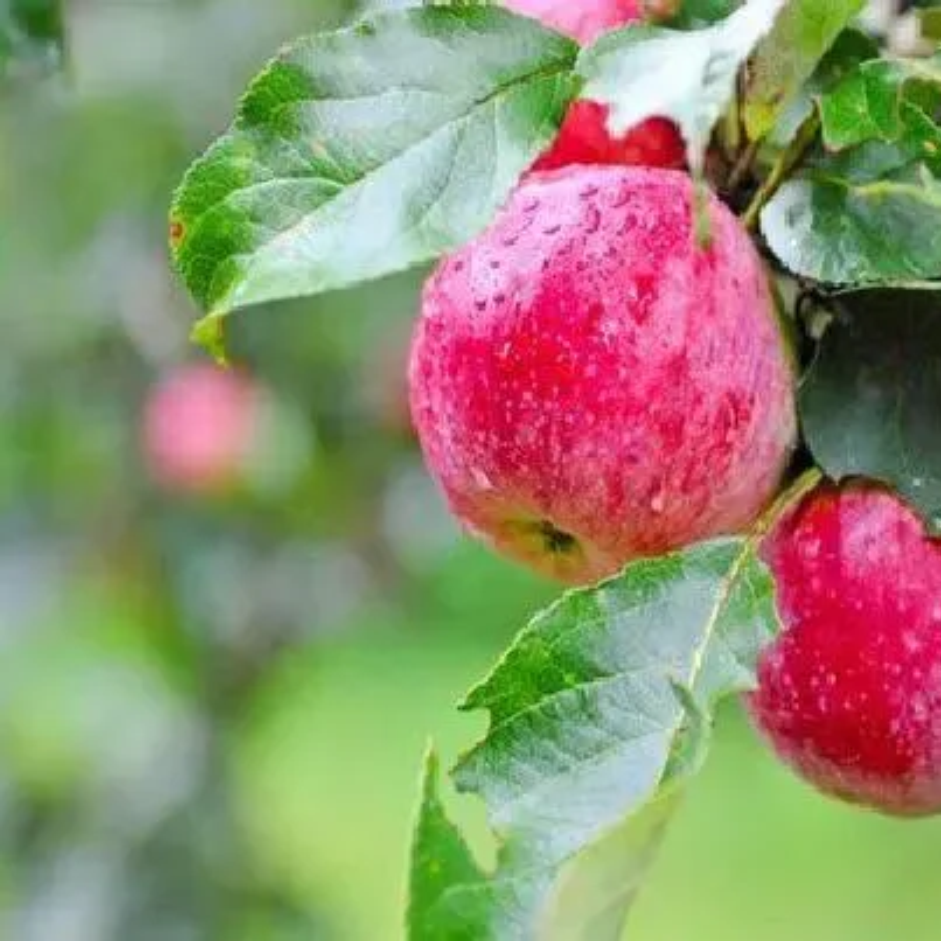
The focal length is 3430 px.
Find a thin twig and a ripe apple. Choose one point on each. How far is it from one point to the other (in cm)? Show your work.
Thin twig: at (783, 166), depth ≈ 65.9 cm
Ripe apple: at (601, 372), depth ≈ 64.0 cm
Difference across the image ≈ 5.3 cm
Depth difference = 65.9 - 64.0 = 1.9 cm
Straight-line distance = √(difference across the image² + depth difference²) = √(5.3² + 1.9²) = 5.6 cm
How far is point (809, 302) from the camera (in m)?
0.675
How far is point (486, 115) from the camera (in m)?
0.640
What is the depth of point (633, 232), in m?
0.649
